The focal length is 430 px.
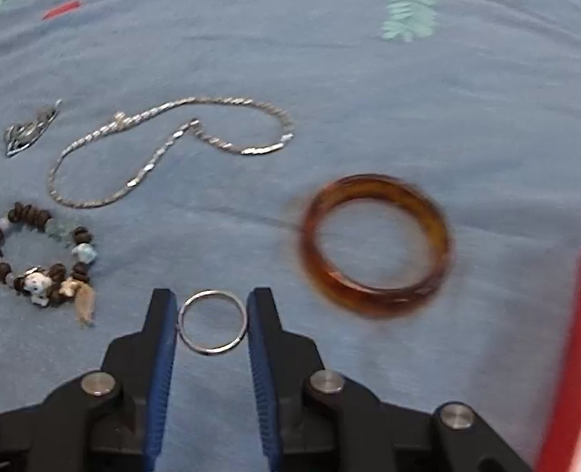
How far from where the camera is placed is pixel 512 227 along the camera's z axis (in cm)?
21.5

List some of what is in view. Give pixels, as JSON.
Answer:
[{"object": "thin silver ring", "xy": [213, 321]}, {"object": "amber bangle", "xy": [376, 244]}]

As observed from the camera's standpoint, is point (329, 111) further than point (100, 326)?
Yes

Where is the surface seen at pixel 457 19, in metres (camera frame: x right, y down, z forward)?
(0.166, -0.194, 0.347)

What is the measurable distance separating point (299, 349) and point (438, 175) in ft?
0.556

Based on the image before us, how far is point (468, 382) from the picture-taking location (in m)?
0.169

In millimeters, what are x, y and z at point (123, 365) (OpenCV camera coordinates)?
(-34, 28, 84)

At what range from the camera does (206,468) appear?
0.493 feet

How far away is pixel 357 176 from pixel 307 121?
0.056 meters

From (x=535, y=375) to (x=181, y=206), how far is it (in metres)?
0.196

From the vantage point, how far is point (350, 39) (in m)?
0.313

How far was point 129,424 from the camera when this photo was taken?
0.072 metres

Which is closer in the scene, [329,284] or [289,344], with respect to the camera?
[289,344]

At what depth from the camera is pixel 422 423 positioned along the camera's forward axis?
75 mm

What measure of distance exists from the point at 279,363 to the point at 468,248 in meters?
0.150

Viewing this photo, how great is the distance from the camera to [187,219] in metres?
0.214

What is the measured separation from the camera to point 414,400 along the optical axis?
0.165m

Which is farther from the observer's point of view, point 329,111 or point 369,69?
point 369,69
